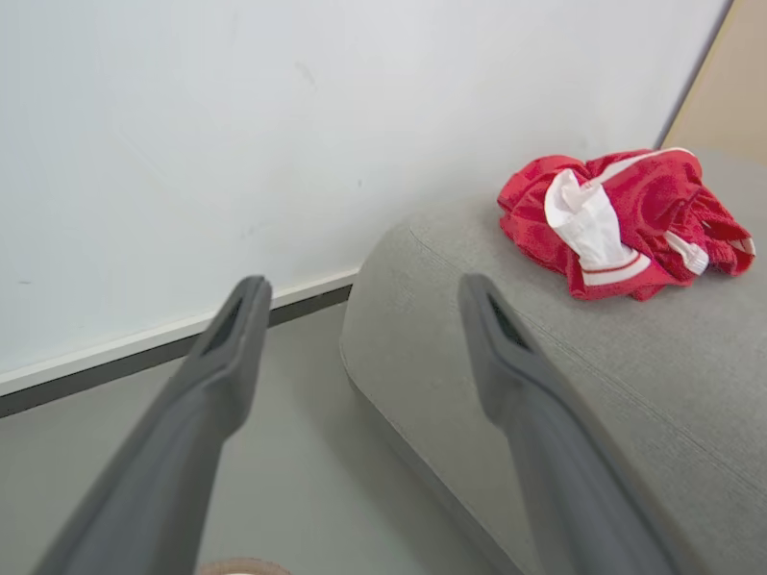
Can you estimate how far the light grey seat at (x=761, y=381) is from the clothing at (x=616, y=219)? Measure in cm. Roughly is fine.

17 centimeters

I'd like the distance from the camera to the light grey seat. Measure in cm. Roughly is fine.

37 centimeters

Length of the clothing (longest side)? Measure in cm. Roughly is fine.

22 centimeters

